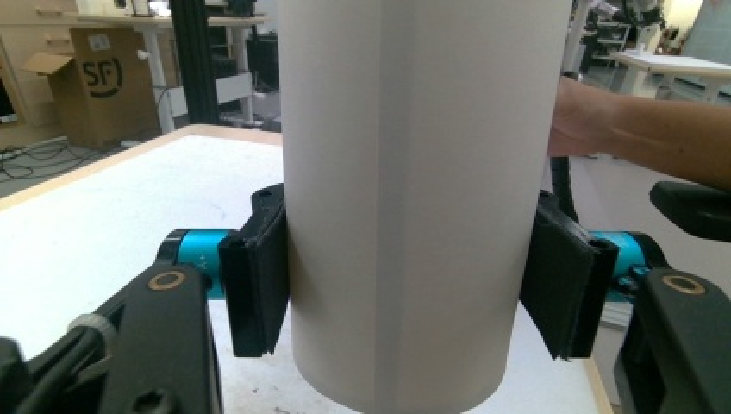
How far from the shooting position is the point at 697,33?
148.71 inches

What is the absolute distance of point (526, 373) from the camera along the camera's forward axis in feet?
0.730

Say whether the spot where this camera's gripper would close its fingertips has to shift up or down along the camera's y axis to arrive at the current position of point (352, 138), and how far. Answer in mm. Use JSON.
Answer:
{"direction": "up", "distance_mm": 20}

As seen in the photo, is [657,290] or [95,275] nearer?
[657,290]

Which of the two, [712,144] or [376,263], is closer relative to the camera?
[376,263]

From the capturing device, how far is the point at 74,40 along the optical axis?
1.990 metres

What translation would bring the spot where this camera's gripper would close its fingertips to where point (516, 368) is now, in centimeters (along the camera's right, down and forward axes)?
(8.2, 9.0, 11.2)

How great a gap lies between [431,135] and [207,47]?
4.692 ft

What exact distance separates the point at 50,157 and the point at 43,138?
36.2 cm

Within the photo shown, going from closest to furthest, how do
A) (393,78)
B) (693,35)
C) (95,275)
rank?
(393,78) → (95,275) → (693,35)

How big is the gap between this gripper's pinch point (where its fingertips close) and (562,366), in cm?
18.4

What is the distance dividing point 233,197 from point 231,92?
2.331 m

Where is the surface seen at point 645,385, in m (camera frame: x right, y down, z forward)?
(0.048, 0.031, 0.064)

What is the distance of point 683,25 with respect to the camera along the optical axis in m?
3.849

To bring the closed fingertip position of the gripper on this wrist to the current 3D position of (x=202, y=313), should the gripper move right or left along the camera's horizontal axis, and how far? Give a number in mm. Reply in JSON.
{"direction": "left", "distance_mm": 36}

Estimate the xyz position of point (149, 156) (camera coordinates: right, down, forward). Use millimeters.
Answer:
(-287, -67, 493)

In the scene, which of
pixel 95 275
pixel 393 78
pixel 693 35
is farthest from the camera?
pixel 693 35

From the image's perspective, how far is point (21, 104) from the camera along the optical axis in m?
2.215

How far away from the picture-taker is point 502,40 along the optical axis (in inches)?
2.39

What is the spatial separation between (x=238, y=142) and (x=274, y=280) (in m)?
0.526

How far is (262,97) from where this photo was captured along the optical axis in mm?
3672

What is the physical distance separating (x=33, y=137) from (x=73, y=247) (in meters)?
2.730

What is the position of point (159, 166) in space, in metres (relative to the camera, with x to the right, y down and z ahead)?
(-0.257, -0.050, 0.465)

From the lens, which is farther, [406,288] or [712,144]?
[712,144]

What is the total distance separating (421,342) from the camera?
0.252 feet

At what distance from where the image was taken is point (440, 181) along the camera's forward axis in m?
0.067

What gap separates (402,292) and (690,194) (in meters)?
0.383
